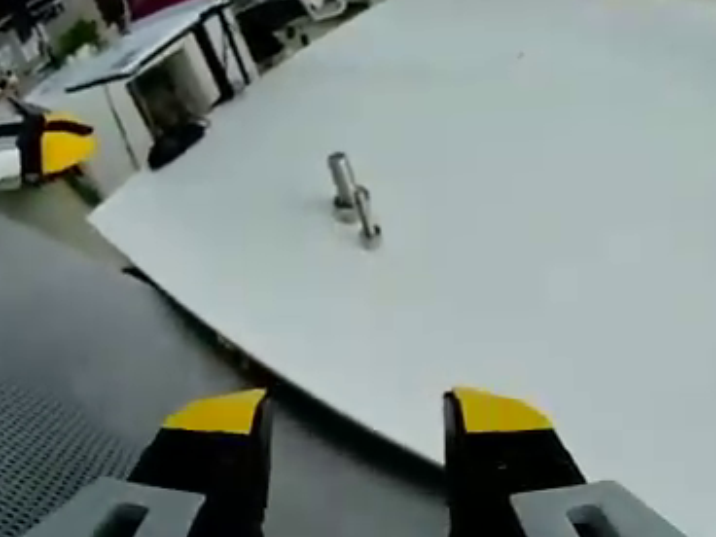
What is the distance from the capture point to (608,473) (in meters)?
0.195

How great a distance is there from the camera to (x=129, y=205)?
545mm

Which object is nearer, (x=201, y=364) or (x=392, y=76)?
(x=201, y=364)

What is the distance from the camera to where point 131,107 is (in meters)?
1.885

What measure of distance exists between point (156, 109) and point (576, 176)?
2779 millimetres

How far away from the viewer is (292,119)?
583 millimetres

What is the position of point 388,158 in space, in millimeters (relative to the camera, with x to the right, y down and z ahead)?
(35, -124, 455)

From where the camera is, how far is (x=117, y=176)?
1.990m

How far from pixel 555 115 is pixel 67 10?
5.815 m

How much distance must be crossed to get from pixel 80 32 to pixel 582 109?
3.818 meters

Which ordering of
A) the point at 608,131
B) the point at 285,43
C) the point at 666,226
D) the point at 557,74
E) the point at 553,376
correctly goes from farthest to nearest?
the point at 285,43
the point at 557,74
the point at 608,131
the point at 666,226
the point at 553,376

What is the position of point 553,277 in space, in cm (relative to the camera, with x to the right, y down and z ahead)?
(15.4, 1.1, 30.0)

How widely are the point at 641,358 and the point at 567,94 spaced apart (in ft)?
1.229

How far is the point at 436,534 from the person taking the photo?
0.676 ft

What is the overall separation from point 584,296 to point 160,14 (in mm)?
955

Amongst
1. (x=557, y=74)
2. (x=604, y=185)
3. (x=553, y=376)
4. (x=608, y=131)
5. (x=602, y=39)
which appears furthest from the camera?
(x=602, y=39)

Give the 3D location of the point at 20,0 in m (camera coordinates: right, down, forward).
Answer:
(-4.220, -3.147, 2.970)

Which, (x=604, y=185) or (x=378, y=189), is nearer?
(x=604, y=185)

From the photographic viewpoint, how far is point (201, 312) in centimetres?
36.7

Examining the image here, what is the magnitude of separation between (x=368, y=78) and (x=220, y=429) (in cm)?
63.2

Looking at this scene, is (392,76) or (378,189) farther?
(392,76)

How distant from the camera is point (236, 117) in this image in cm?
64.7

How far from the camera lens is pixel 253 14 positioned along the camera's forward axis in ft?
7.267
